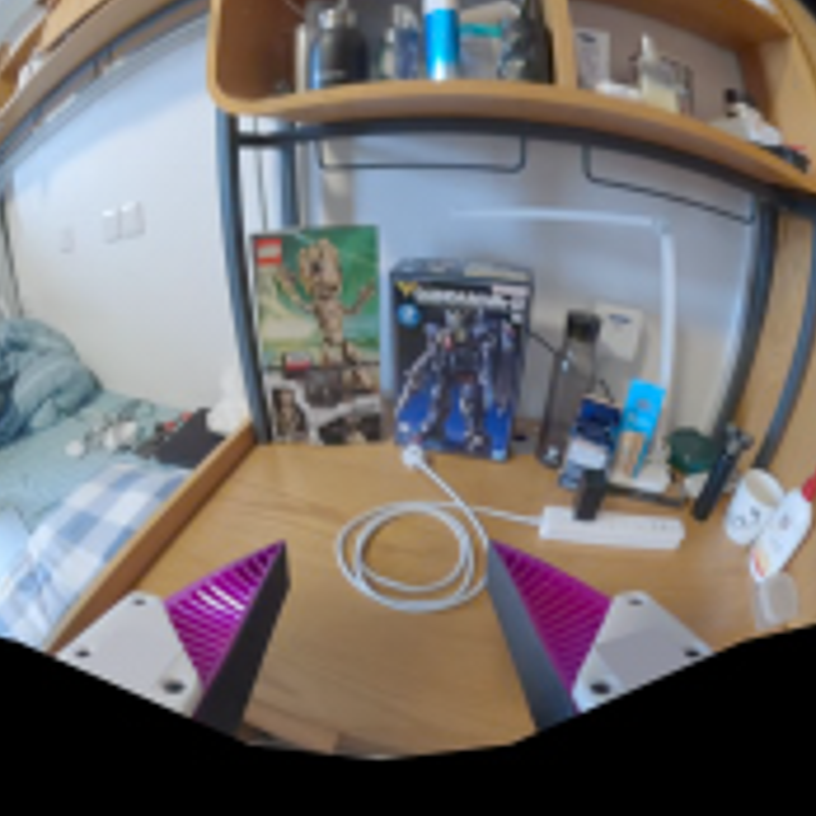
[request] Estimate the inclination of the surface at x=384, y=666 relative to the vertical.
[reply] around 90 degrees
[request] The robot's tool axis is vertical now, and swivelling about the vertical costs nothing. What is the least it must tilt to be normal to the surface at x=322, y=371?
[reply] around 85 degrees
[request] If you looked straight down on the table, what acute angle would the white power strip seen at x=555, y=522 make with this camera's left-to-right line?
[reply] around 13 degrees
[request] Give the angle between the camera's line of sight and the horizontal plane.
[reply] around 32 degrees
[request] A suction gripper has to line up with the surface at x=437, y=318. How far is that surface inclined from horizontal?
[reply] around 87 degrees
